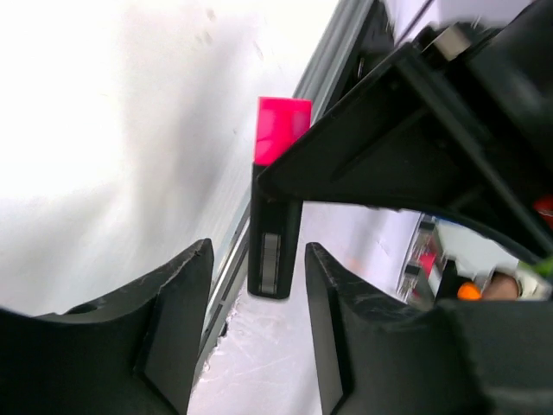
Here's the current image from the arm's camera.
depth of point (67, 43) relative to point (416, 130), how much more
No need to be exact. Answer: 3cm
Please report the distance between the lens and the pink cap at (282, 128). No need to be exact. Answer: 15cm
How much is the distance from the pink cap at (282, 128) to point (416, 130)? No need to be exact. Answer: 6cm
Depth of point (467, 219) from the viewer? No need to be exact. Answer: 14cm
